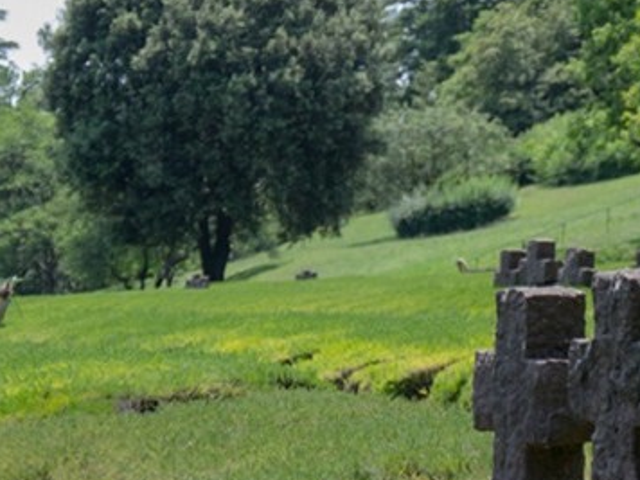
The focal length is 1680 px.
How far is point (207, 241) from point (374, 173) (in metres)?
5.84

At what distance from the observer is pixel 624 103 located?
5185 centimetres

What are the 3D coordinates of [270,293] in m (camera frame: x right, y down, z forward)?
(-1.04, 1.14, 35.42)

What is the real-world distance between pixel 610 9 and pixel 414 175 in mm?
15042

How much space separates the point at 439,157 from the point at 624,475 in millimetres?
61268

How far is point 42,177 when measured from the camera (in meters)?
67.0

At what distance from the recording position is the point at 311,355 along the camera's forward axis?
18.0m

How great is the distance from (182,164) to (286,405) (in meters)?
39.0

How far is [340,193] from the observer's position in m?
52.0

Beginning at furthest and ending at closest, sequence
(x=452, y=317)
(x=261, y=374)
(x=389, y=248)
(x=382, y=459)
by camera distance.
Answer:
(x=389, y=248) → (x=452, y=317) → (x=261, y=374) → (x=382, y=459)

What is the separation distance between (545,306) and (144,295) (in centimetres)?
3190

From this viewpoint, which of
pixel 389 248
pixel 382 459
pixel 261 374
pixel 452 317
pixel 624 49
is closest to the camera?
pixel 382 459

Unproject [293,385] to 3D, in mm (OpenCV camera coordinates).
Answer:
(-234, 1307, 15000)

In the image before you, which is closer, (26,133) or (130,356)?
(130,356)

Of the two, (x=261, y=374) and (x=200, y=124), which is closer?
(x=261, y=374)

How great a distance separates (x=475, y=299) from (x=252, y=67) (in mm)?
25587

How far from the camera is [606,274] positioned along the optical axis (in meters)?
6.98

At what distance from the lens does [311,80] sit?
170 feet

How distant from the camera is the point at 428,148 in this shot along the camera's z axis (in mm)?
67246

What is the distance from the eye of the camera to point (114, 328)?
27.3m

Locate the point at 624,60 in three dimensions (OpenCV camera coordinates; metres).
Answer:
(9.06, -5.34, 49.86)

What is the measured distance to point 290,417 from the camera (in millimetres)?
12026

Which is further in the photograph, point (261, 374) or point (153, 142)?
point (153, 142)
